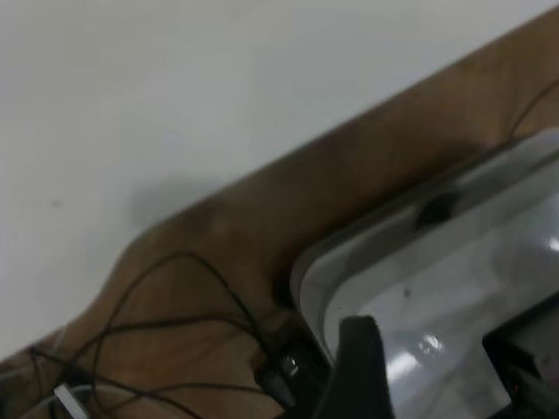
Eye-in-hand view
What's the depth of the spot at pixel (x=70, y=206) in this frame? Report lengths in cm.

32.3 cm

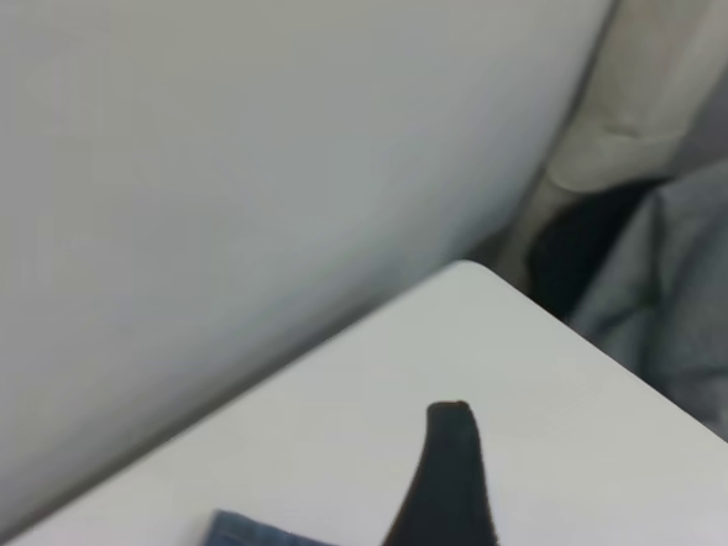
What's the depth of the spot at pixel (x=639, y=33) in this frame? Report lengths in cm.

83.5 cm

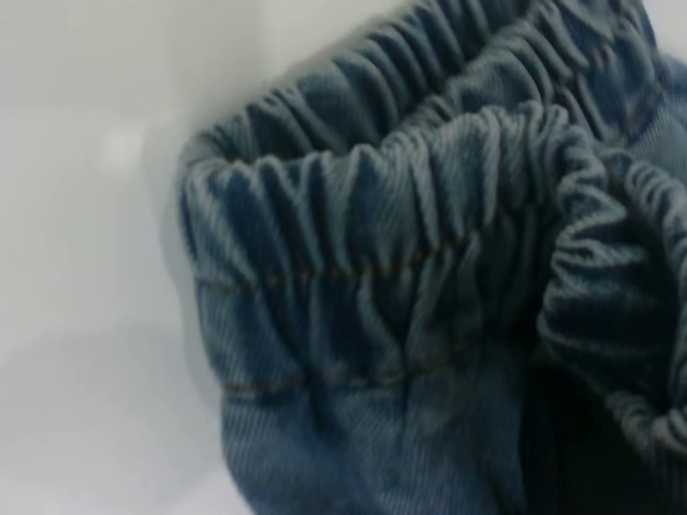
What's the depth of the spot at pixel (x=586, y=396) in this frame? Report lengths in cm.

11.5 cm

